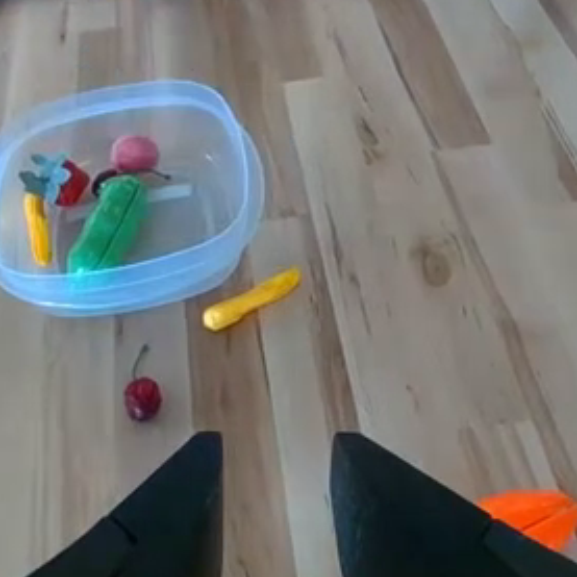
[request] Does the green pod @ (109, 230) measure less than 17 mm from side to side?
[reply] nope
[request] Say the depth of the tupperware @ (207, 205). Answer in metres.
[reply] The tupperware @ (207, 205) sits about 0.461 m away.
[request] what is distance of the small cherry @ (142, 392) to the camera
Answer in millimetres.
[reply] I'd estimate 367 mm.
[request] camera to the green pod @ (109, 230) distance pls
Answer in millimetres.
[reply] Roughly 425 mm.
